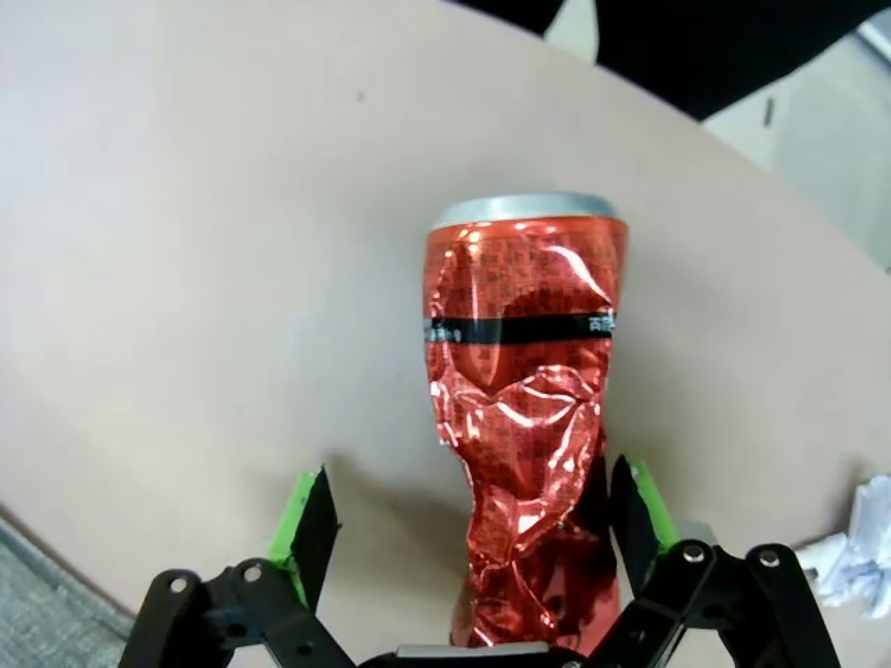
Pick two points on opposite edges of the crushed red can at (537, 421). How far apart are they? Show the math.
Physical size ≈ 3.8 cm
Edges: (435, 419), (601, 423)
Size in the image = √((601 - 435)² + (423 - 419)²) = 166 px
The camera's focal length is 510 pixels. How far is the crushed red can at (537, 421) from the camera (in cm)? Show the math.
Depth = focal length · physical size / size in the image = 510 · 3.8 / 166 = 11.7 cm
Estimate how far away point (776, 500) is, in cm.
14.9
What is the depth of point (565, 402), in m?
0.109
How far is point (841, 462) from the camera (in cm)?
14.7
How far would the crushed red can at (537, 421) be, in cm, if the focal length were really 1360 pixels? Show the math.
Depth = focal length · physical size / size in the image = 1360 · 3.8 / 166 = 31.1 cm
